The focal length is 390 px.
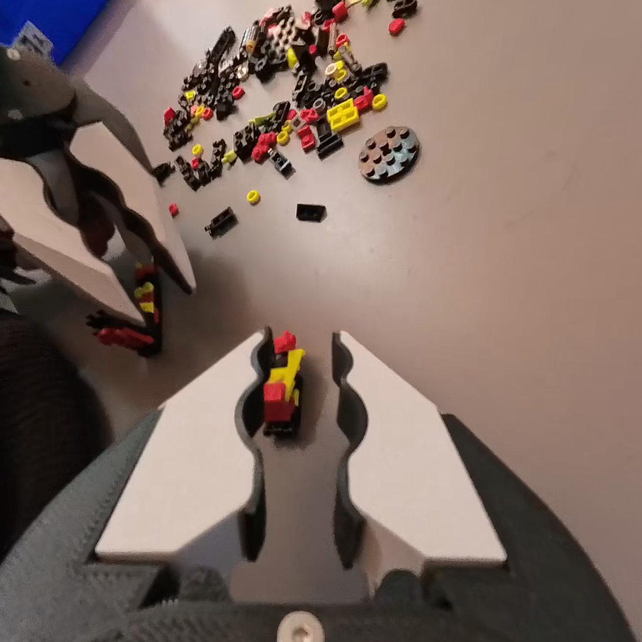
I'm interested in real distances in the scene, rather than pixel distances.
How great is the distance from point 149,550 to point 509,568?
5.8 cm

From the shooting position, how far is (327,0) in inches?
11.30

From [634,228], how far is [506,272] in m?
0.044

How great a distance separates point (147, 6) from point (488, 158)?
443 millimetres

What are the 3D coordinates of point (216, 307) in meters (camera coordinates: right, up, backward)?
(-0.064, 0.006, -0.236)

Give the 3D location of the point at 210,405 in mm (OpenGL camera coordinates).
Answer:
(-27, -21, -92)

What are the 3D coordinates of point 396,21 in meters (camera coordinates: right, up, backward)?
(0.043, 0.170, -0.253)

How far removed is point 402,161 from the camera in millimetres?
211

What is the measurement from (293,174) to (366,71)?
0.070 m

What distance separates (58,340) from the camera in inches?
11.73

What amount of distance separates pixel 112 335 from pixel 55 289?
159 mm

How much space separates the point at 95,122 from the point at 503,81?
20.4cm

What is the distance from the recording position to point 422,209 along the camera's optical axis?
0.200m

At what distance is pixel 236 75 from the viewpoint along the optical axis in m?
0.314

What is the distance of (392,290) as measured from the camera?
0.621ft

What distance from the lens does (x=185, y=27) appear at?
38.9cm

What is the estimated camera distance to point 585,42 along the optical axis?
0.197m

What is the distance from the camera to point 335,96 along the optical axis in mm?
255
